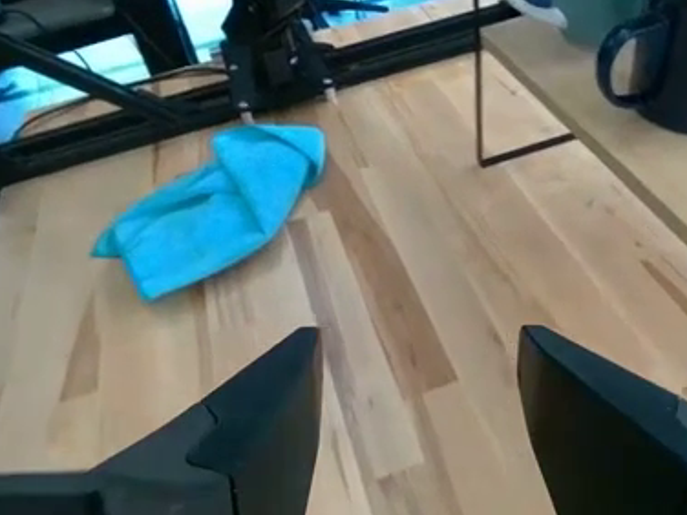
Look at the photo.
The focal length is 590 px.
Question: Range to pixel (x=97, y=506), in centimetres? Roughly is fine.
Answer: 4 cm

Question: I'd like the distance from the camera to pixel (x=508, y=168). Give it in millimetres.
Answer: 595 mm

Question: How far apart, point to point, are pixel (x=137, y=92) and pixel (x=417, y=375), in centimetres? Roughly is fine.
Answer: 51 cm

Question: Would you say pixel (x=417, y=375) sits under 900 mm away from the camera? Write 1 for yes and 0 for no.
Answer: 1

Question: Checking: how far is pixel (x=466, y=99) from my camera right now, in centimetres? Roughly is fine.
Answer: 70 cm

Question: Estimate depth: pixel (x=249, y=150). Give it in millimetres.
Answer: 633 mm

